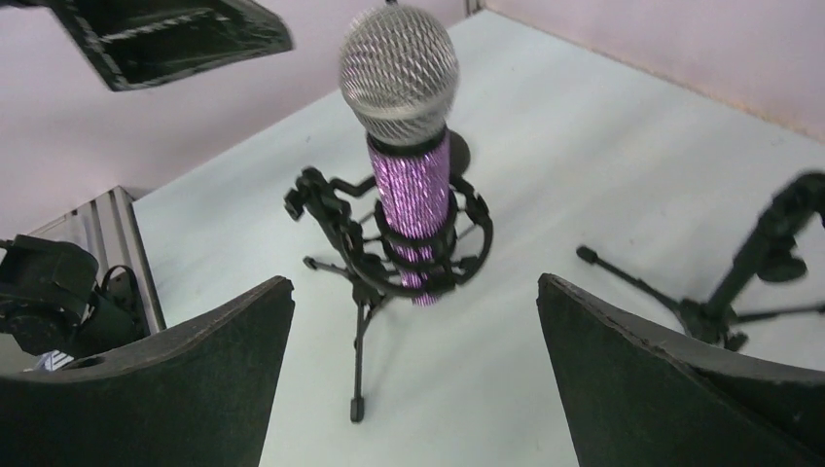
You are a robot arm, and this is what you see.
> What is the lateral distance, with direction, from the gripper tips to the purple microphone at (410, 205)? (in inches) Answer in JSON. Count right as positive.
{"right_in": -0.1}
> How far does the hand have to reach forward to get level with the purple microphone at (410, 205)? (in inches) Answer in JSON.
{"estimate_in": 2.9}
